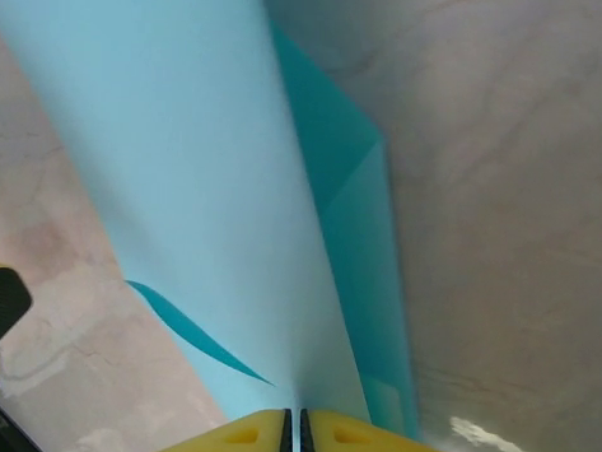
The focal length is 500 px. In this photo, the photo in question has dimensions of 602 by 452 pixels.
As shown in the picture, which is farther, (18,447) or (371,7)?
(18,447)

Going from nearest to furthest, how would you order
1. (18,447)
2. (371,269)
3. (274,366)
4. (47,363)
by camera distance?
(371,269) < (274,366) < (47,363) < (18,447)

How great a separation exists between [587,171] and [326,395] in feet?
0.224

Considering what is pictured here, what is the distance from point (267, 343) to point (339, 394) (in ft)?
0.070

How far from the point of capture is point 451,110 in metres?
0.070

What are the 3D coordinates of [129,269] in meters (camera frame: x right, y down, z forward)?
(-0.052, 0.013, 0.149)

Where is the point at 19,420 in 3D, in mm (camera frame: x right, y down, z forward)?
(-208, 144, 357)

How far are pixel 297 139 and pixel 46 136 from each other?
0.104 metres

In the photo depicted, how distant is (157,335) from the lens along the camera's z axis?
0.154 meters

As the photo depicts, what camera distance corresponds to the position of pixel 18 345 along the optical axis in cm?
27.3

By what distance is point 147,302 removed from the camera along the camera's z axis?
0.491 ft

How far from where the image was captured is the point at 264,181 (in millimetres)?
96

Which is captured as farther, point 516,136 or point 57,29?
point 57,29

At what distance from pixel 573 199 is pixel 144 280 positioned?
11.6 centimetres

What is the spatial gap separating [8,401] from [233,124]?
364 millimetres

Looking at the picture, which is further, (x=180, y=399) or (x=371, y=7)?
(x=180, y=399)

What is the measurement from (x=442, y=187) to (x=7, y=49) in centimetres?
13.9

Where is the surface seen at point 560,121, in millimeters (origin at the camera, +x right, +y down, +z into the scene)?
(31, -13, 62)

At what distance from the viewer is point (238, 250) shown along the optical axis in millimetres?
109

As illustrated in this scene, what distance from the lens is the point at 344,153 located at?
0.266ft

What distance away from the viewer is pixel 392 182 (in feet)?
0.262

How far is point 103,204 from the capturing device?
14.4 cm

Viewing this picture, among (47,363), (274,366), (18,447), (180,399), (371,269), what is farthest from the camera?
(18,447)
